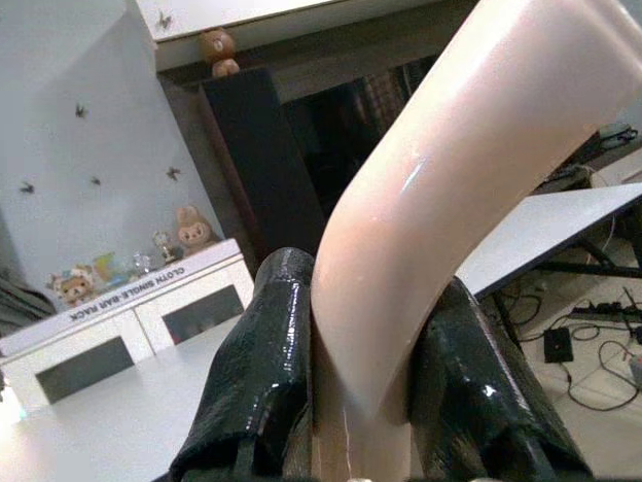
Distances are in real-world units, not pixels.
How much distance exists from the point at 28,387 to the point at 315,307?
115.7 centimetres

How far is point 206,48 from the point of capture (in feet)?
3.929

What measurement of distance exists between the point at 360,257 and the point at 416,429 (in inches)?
1.17

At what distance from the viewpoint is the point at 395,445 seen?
7.6 cm

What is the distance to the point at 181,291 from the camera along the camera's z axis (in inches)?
41.94

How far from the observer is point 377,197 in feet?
0.202

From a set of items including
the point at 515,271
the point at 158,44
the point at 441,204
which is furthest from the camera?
the point at 158,44

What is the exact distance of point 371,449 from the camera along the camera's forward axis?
0.074 m

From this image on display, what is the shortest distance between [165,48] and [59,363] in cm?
87.8

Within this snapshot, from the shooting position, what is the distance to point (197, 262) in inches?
43.82

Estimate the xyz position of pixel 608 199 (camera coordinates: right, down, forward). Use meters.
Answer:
(0.648, -0.094, 0.937)

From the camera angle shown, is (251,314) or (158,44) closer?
(251,314)

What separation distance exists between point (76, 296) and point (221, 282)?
0.469 m

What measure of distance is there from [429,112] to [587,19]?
0.032 meters

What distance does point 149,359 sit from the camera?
42.15 inches

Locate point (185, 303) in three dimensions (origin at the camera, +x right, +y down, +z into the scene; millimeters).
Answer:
(-349, 160, 1072)

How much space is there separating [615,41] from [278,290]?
0.068 meters

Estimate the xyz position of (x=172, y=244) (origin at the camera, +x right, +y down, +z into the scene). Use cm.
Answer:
(-46.3, 1.1, 129.2)

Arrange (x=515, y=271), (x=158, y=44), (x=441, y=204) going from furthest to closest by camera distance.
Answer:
(x=158, y=44), (x=515, y=271), (x=441, y=204)

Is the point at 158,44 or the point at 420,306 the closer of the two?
the point at 420,306

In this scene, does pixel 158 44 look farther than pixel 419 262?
Yes

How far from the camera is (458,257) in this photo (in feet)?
0.207

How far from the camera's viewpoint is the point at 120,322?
102.0 cm
